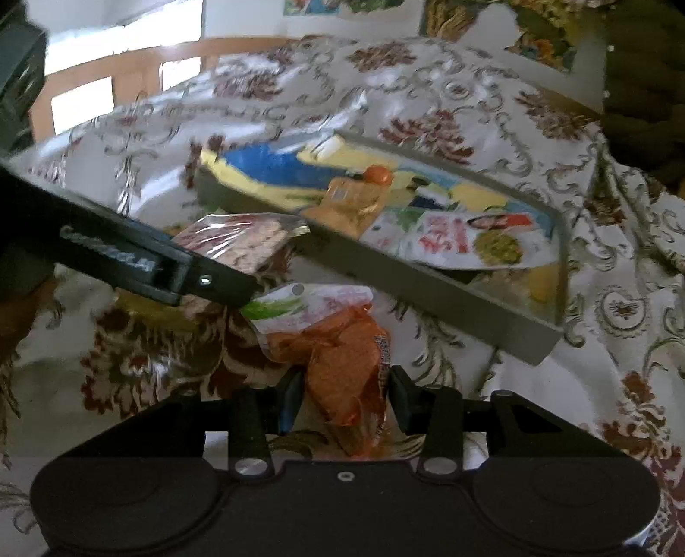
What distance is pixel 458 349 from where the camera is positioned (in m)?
0.203

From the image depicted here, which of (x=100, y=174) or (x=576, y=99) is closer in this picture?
(x=100, y=174)

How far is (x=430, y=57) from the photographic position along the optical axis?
0.585 m

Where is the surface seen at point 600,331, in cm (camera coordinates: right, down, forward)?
(22.3, 4.2, 21.0)

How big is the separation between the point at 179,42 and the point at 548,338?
829 millimetres

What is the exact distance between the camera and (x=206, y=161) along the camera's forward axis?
0.980ft

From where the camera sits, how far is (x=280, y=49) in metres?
0.731

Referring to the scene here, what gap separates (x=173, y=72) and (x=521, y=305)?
0.785 metres

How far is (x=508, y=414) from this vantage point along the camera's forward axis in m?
0.071

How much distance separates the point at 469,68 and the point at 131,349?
0.765m

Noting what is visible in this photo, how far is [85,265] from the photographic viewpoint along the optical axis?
0.248 ft

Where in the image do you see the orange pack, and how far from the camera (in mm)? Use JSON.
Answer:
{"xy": [338, 369], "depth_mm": 130}

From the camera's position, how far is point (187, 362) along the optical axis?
0.599 feet

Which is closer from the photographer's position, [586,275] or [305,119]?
[586,275]

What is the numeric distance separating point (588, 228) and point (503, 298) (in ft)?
0.764

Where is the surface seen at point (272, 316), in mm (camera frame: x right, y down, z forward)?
(-35, 18, 156)

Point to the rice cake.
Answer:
(243, 244)

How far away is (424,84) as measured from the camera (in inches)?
21.62

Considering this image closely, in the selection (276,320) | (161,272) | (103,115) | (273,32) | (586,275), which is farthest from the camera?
(273,32)
